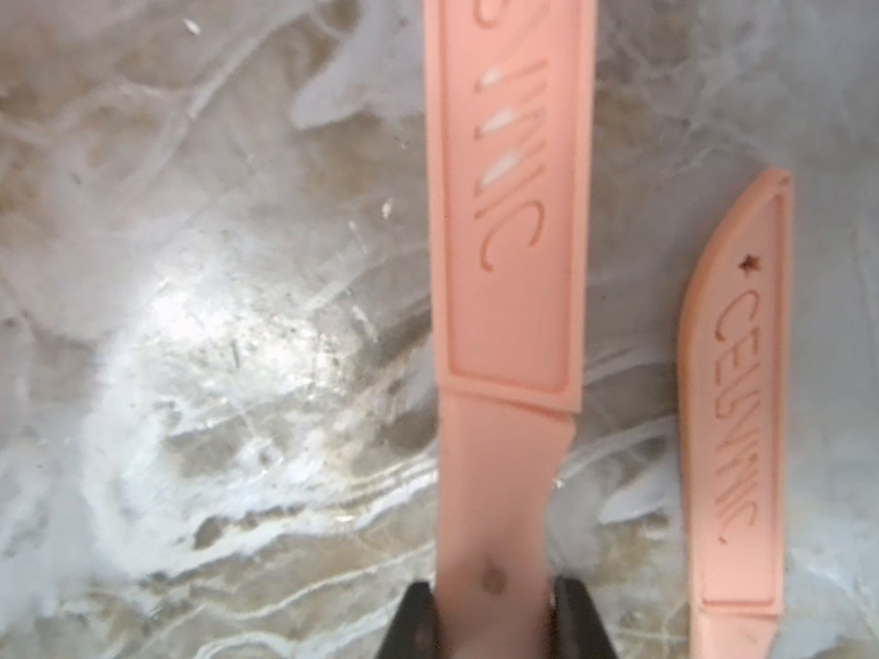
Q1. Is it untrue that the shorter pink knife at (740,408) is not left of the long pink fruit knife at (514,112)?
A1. no

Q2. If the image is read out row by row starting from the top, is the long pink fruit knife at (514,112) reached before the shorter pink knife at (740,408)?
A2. yes

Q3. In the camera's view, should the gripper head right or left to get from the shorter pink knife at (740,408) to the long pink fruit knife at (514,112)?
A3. left

